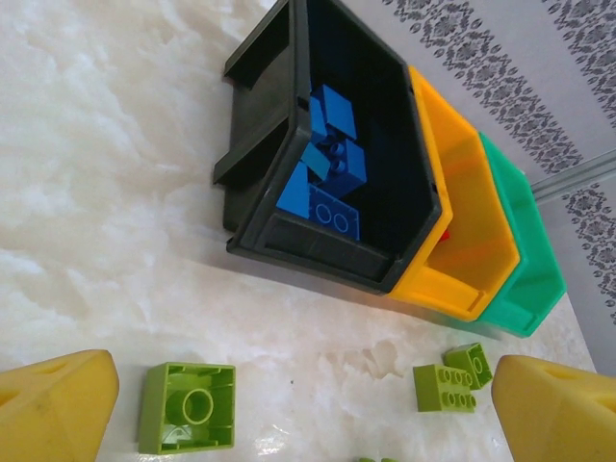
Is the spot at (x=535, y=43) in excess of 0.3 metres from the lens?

yes

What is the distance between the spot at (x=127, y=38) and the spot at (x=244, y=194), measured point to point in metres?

0.121 metres

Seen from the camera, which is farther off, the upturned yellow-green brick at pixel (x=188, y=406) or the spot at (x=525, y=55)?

the spot at (x=525, y=55)

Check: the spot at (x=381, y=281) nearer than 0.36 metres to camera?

yes

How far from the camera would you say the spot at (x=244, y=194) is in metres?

0.202 metres

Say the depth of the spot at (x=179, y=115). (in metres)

0.226 metres

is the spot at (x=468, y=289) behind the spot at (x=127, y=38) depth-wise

yes

